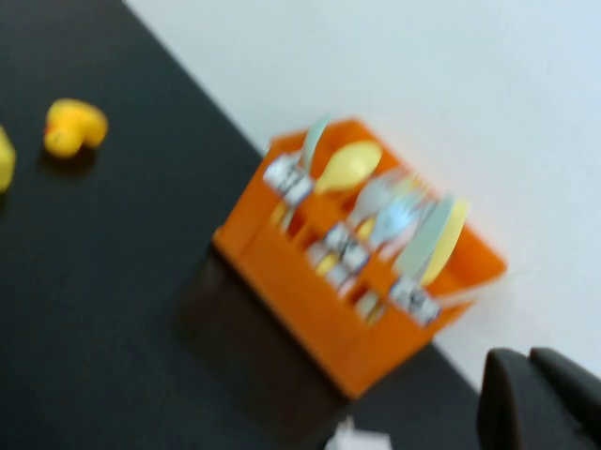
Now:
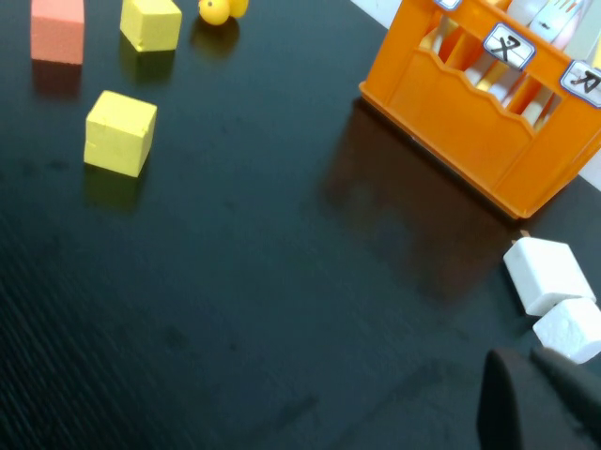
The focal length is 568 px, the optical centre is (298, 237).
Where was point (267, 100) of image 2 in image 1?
[101, 260]
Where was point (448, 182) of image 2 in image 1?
[284, 355]
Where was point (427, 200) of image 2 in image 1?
[256, 382]
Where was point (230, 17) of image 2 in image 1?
[83, 148]
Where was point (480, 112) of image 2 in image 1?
[320, 293]
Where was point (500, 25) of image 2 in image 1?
[339, 224]
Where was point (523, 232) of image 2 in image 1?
[348, 418]
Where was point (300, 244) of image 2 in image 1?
out of view
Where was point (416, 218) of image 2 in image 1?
[238, 409]
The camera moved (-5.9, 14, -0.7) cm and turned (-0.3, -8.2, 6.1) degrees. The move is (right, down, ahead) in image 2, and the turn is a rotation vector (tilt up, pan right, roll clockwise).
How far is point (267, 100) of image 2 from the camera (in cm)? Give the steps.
In image 1: (101, 260)
Lens distortion: small
Corrected for the turn = (101, 260) rotated by (0.3, 8.2, -6.1) degrees = (191, 272)
Parallax in y = 272 − 100 = 172 px
Pixels from centre = 272 − 237 = 35 px
Depth = (focal length × move down − pixels from centre × move ahead) ÷ parallax = (568 × 14 − 35 × (-0.7)) ÷ 172 = (7952 − (-24.5)) ÷ 172 = 7976.5 ÷ 172 = 46.4 cm
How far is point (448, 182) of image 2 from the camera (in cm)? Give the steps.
In image 1: (284, 355)
Lens distortion: small
Corrected for the turn = (284, 355) rotated by (0.3, 8.2, -6.1) degrees = (378, 349)
Parallax in y = 349 − 182 = 167 px
Pixels from centre = 349 − 237 = 112 px
Depth = (focal length × move down − pixels from centre × move ahead) ÷ parallax = (568 × 14 − 112 × (-0.7)) ÷ 167 = (7952 − (-78.4)) ÷ 167 = 8030.4 ÷ 167 = 48.1 cm
